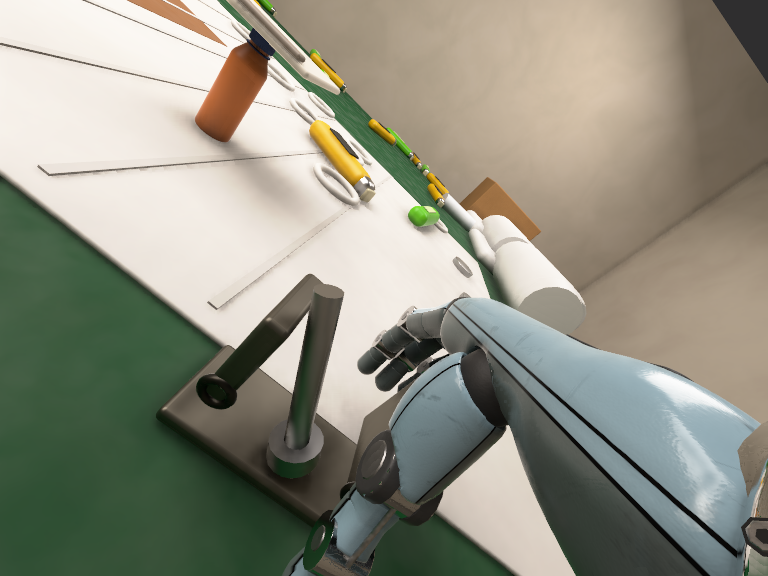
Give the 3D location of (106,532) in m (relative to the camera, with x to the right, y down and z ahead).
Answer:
(-0.109, 0.096, 0.129)

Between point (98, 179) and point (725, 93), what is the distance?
3.375 m

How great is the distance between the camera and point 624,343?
2149 mm

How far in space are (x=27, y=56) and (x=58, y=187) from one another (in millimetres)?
160

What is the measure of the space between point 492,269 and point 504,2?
6.659 feet

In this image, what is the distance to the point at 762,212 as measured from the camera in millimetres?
2050

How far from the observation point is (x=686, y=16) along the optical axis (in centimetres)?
205.9

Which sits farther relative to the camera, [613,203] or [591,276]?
[591,276]

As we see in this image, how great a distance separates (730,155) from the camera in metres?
2.312

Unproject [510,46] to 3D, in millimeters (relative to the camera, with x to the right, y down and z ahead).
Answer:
(865, -1652, 2245)

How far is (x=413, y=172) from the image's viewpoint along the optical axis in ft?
5.916

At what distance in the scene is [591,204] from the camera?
256.6 cm

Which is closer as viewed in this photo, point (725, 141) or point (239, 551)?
point (239, 551)

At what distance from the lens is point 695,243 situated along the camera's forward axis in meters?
2.275

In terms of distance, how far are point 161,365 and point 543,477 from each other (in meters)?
0.198

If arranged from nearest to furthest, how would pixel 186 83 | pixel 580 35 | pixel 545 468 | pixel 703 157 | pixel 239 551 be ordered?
pixel 545 468 → pixel 239 551 → pixel 186 83 → pixel 580 35 → pixel 703 157

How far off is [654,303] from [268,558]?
9.030ft

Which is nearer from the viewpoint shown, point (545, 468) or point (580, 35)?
point (545, 468)

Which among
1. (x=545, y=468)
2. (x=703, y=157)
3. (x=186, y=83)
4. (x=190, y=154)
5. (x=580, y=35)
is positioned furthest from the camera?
(x=703, y=157)

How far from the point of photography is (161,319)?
0.203 metres

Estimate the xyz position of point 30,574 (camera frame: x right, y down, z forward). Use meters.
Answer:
(-0.119, 0.096, 0.110)

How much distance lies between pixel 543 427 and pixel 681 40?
10.537 feet

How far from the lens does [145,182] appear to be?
266 millimetres
